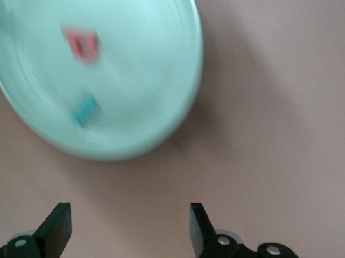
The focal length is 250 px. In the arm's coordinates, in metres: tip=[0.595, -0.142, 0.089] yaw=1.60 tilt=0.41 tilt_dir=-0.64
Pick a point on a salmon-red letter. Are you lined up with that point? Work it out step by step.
Salmon-red letter: pixel (81, 43)
Going straight down, the gripper lands at: (160, 141)
Offset right in the image ≈ -0.074 m
Offset up in the image ≈ 0.097 m
Image right, in the arm's axes = (cos(yaw), sin(yaw)) = (cos(1.60), sin(1.60)) = (-0.029, 1.000)
Image up, in the arm's axes = (-sin(yaw), cos(yaw)) = (-1.000, -0.029)
Move = offset right × image right + offset up × image up = -0.074 × (-0.029, 1.000) + 0.097 × (-1.000, -0.029) = (-0.095, -0.077) m
Target = tip + move = (0.595, -0.142) + (-0.095, -0.077) = (0.500, -0.219) m
Length of the move = √((-0.095)² + (-0.077)²) = 0.122 m
Lined up (within 0.02 m)? 0.122 ≥ 0.02, so no
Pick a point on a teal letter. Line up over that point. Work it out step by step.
Teal letter: pixel (85, 109)
Going straight down, the gripper lands at: (160, 141)
Offset right in the image ≈ -0.076 m
Offset up in the image ≈ 0.032 m
Image right, in the arm's axes = (cos(yaw), sin(yaw)) = (cos(1.60), sin(1.60)) = (-0.029, 1.000)
Image up, in the arm's axes = (-sin(yaw), cos(yaw)) = (-1.000, -0.029)
Move = offset right × image right + offset up × image up = -0.076 × (-0.029, 1.000) + 0.032 × (-1.000, -0.029) = (-0.030, -0.077) m
Target = tip + move = (0.595, -0.142) + (-0.030, -0.077) = (0.565, -0.219) m
Length of the move = √((-0.030)² + (-0.077)²) = 0.083 m
Lined up before the move (within 0.02 m)? 0.083 ≥ 0.02, so no
